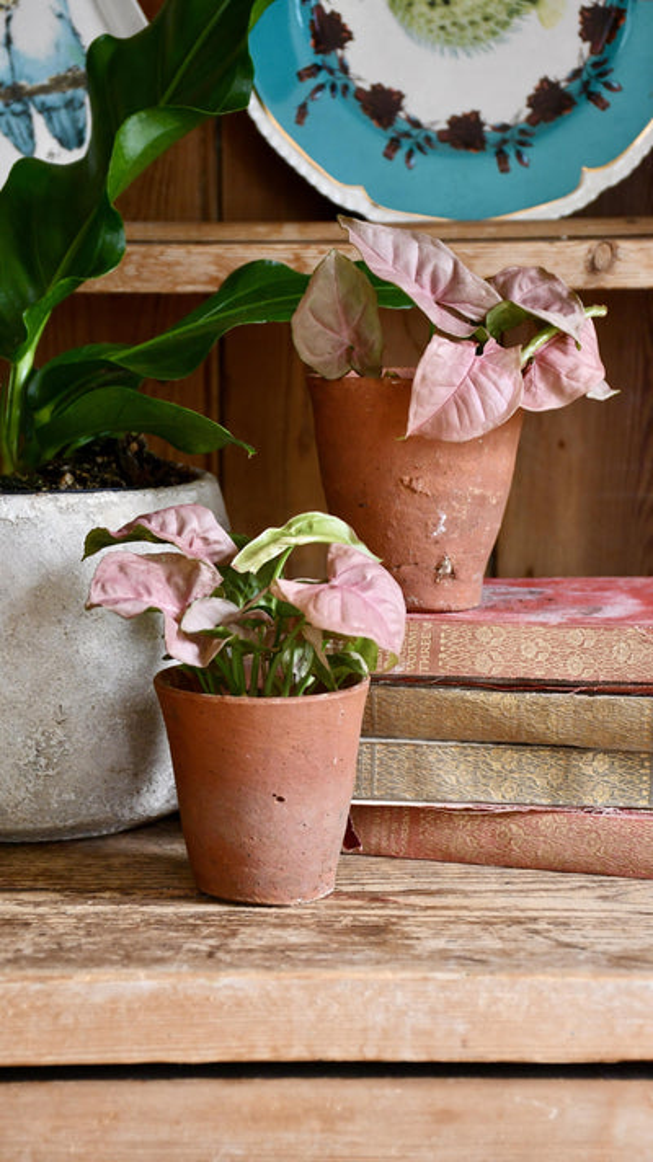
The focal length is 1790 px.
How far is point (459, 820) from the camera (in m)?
0.824
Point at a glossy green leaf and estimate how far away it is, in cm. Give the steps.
Pixel: (128, 420)
Edges: (38, 426), (250, 447)
Apparent size = sqrt((250 - 38)^2 + (447 - 426)^2) = 213 px
Actual size: about 9.8 cm
Distance = focal length * actual size / apparent size = 1790 * 9.8 / 213 = 82.4 cm
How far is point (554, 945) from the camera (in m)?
0.736
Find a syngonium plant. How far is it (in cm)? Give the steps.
Pixel: (466, 332)
Edges: (306, 292), (603, 374)
Apparent size = sqrt((603 - 306)^2 + (374 - 292)^2) = 308 px
Actual size: about 13.7 cm
Distance = focal length * actual size / apparent size = 1790 * 13.7 / 308 = 79.6 cm
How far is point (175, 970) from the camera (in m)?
0.707
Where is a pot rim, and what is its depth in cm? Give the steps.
Pixel: (247, 699)
Edges: (154, 684), (368, 686)
Apparent size = sqrt((368 - 154)^2 + (686 - 684)^2) = 214 px
Actual size: about 9.4 cm
Distance = focal length * actual size / apparent size = 1790 * 9.4 / 214 = 78.6 cm
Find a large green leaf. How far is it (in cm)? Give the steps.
Pixel: (168, 346)
Edges: (28, 405), (306, 278)
Apparent size = sqrt((306 - 28)^2 + (405 - 278)^2) = 306 px
Actual size: about 14.6 cm
Distance = focal length * actual size / apparent size = 1790 * 14.6 / 306 = 85.4 cm
